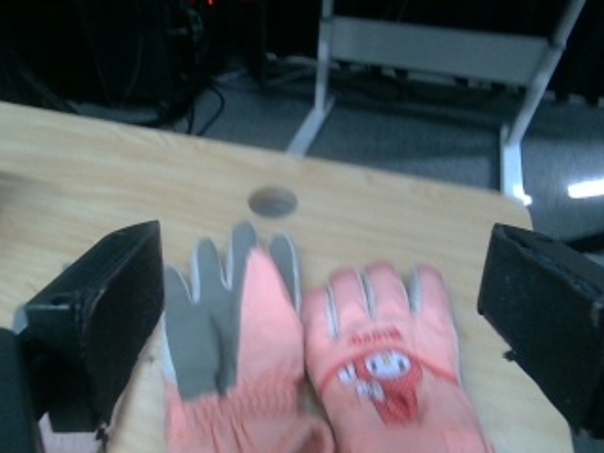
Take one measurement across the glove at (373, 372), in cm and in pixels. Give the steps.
Real size ≈ 8.8 cm
Edge pixels: (317, 389), (455, 349)
Apparent size = sqrt((455 - 317)^2 + (389 - 349)^2) = 144 px
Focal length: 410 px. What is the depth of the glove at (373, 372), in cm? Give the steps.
Distance = focal length * real size / apparent size = 410 * 8.8 / 144 = 25.1 cm
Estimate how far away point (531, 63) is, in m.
1.327
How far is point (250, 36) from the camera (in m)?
1.828
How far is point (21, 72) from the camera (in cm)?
143.5
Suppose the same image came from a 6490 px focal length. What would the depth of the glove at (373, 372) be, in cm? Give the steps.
Distance = focal length * real size / apparent size = 6490 * 8.8 / 144 = 396.6 cm
